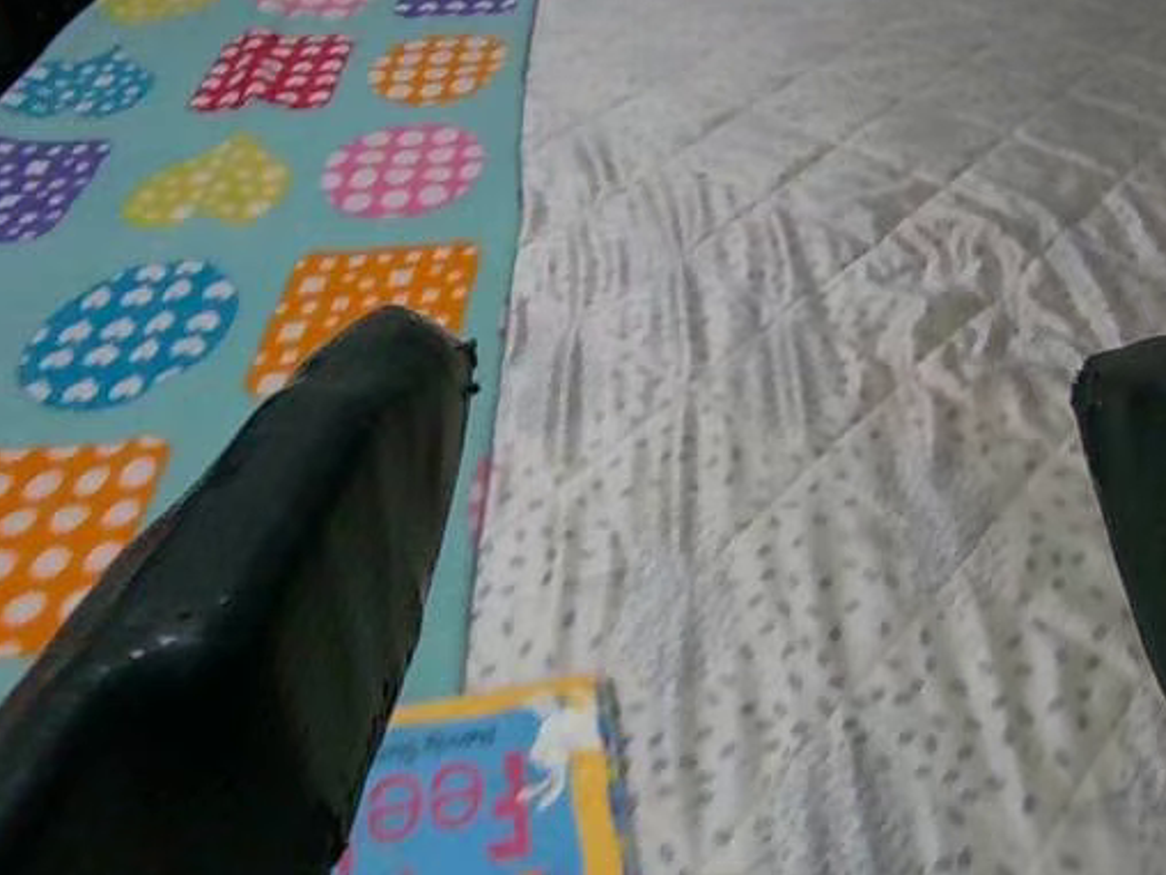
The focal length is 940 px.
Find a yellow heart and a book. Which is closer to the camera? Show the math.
Yellow heart: pixel (230, 184), depth ≈ 74.1 cm
Book: pixel (496, 786), depth ≈ 39.7 cm
Compare the depths: 39.7 < 74.1
Closer: book
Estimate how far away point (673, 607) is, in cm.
46.6
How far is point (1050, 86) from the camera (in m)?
0.818
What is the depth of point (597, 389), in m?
0.574
